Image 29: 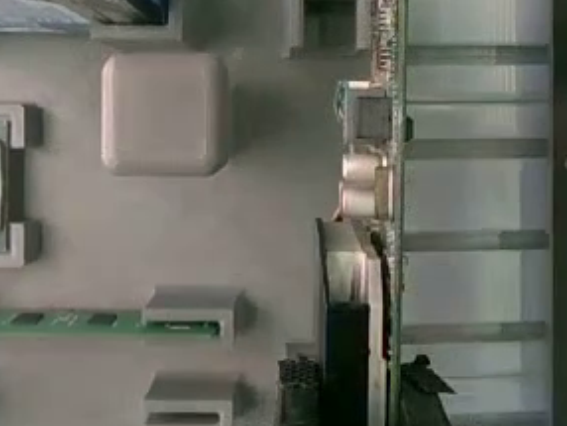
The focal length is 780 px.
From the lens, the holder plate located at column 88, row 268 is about 33.2 centimetres away.
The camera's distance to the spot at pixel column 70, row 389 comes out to 33.6 centimetres.
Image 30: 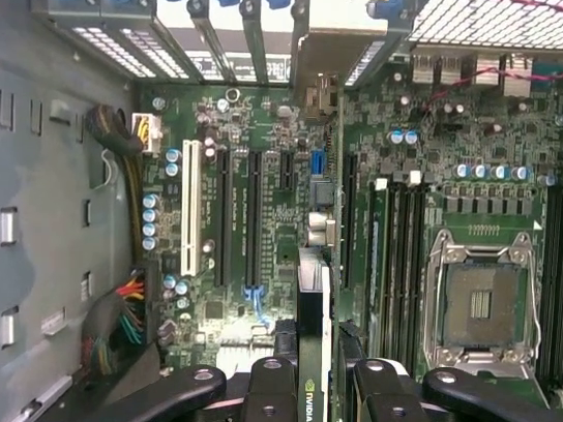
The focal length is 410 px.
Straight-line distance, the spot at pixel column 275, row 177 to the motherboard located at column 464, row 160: 12.8 centimetres.
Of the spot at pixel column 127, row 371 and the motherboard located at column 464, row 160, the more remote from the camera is the motherboard located at column 464, row 160.
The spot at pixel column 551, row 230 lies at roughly 27.0 centimetres from the camera.
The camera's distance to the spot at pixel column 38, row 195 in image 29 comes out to 32.8 centimetres.
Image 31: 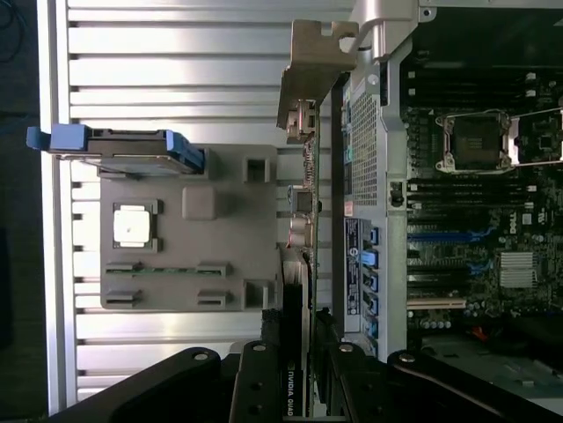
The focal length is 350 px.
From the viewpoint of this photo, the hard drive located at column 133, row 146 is 28.0 centimetres away.
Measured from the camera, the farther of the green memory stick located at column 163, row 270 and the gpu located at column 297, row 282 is the green memory stick.
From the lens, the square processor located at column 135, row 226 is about 41.5 centimetres away.
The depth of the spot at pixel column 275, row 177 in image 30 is 27.1 centimetres.
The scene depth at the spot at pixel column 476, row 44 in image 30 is 23.0 centimetres.
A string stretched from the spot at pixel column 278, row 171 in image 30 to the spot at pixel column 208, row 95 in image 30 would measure 6.8 centimetres.
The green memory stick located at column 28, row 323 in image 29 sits 31.4 centimetres from the camera.
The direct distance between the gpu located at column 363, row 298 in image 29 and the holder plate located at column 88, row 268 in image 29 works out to 21.3 centimetres.
